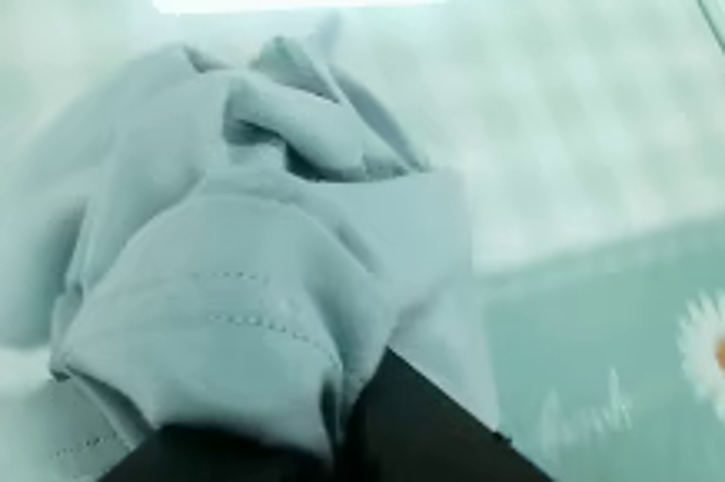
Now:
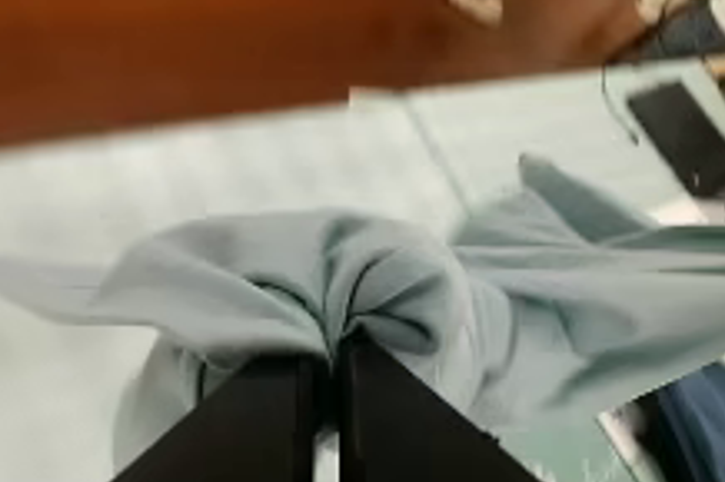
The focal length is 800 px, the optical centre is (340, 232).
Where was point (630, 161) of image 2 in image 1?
out of view
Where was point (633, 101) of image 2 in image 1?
out of view
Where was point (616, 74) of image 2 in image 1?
out of view
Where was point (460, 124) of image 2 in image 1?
out of view
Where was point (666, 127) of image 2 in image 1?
out of view
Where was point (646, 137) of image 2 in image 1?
out of view
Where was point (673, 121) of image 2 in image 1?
out of view
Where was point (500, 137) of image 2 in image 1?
out of view
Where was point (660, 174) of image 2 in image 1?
out of view
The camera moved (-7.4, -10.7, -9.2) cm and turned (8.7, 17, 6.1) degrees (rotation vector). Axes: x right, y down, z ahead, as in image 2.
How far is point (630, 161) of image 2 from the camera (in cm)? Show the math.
Match in image 1: out of view, so can't triangulate
Depth by eye ≈ 131.2 cm
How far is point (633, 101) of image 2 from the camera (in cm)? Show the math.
Match in image 1: out of view, so can't triangulate
Depth by eye ≈ 141.9 cm
